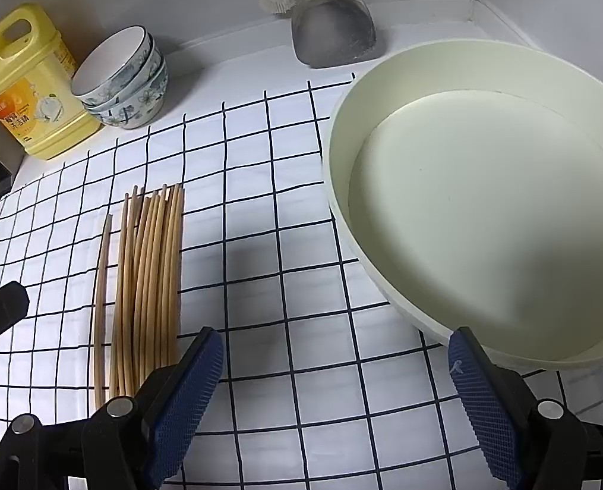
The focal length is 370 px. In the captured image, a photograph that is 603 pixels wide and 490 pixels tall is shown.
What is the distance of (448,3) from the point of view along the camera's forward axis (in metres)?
0.396

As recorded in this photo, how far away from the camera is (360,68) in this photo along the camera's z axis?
0.389 meters

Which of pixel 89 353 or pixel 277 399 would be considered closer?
pixel 277 399

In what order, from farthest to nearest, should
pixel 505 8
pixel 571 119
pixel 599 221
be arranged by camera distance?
1. pixel 505 8
2. pixel 571 119
3. pixel 599 221

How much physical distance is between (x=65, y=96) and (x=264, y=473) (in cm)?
46.5

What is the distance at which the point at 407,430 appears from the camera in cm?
21.0

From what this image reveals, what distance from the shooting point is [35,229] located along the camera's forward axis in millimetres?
373

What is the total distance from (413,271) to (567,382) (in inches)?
5.70

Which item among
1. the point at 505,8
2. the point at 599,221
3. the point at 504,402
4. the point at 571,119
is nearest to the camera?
the point at 504,402

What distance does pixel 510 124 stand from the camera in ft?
0.921

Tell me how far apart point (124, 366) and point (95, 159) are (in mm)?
256

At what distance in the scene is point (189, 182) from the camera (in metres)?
0.347

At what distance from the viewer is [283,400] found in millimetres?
238

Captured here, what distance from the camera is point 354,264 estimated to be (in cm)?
27.6

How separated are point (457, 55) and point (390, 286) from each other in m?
0.241

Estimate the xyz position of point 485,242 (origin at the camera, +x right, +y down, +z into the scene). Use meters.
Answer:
(0.130, -0.002, 0.237)

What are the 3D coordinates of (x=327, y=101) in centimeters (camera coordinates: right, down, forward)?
(2.4, -14.5, 35.0)

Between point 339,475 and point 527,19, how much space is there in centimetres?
49.5

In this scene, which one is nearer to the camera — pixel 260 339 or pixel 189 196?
pixel 260 339

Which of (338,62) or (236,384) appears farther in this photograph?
(338,62)

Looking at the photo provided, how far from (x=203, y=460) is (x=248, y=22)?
1.584 ft

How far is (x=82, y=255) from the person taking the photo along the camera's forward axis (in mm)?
336

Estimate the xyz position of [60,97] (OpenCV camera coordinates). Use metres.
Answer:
(-0.311, -0.185, 0.364)
